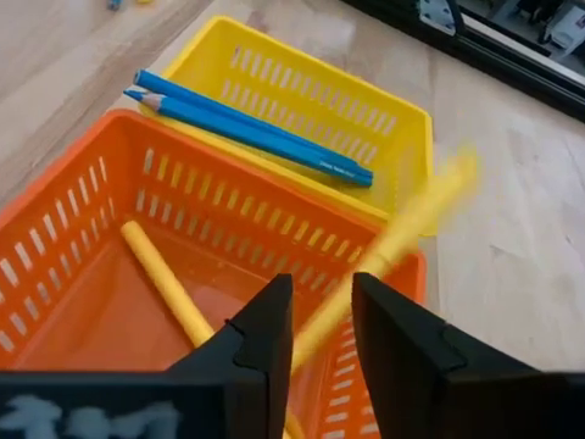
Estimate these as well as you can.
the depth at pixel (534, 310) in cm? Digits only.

27

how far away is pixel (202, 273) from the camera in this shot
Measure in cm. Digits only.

19

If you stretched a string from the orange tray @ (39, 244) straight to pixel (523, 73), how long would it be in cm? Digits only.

56

